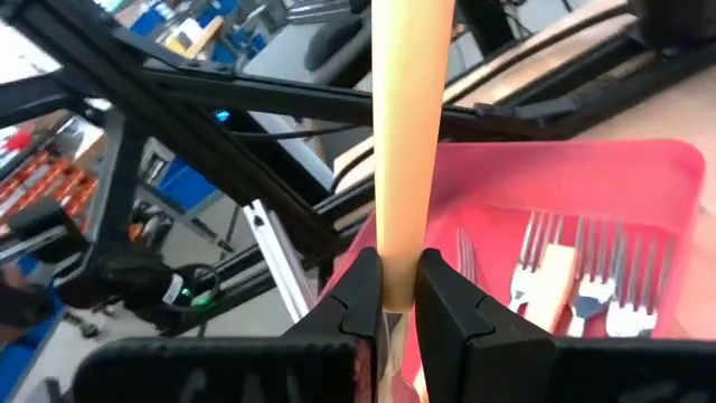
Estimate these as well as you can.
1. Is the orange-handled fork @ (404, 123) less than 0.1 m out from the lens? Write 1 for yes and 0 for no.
1
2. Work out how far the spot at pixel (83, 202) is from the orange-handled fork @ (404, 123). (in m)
About 3.385 m, straight-line.
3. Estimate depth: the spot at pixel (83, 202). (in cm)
Looks like 270.9 cm.
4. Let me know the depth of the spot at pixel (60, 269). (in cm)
38.4 cm from the camera.
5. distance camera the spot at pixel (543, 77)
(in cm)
33.8 cm or so.
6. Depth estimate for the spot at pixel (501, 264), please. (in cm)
Maybe 26.5 cm.
